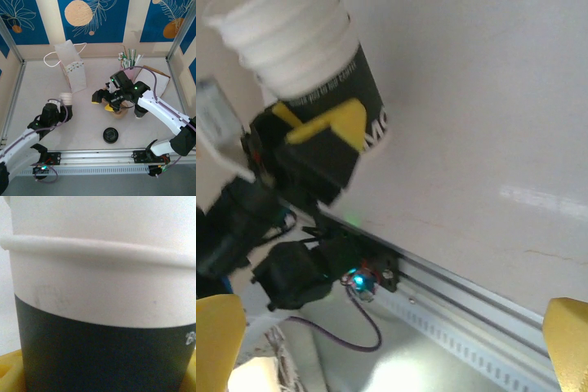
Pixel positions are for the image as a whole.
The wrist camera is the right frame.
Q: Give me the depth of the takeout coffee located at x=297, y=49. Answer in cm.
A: 20.7
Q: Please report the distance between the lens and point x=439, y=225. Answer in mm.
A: 374
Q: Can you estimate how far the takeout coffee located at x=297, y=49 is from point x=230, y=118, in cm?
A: 7.4
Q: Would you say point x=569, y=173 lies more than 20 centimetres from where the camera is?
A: yes
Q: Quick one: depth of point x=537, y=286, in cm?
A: 30.6
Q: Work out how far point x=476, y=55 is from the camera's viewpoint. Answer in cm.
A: 27.7
